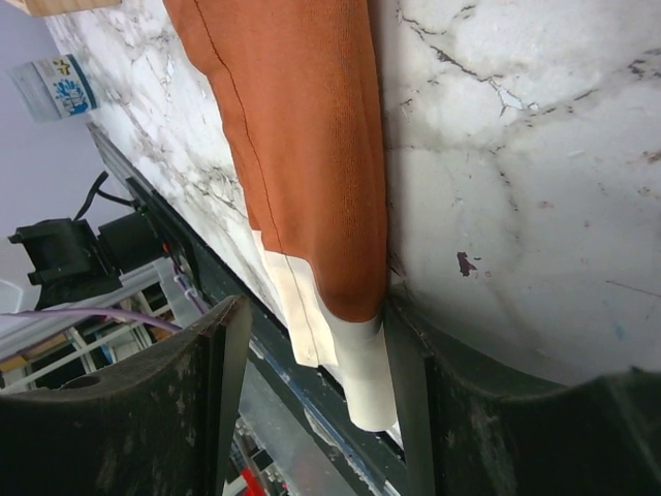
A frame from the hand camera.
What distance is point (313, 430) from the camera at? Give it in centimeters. 33.1 cm or so.
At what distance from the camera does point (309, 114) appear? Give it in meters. It's 0.106 m away.
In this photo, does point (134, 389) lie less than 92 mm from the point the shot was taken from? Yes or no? yes
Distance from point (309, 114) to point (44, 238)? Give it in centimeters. Around 41.8 cm.
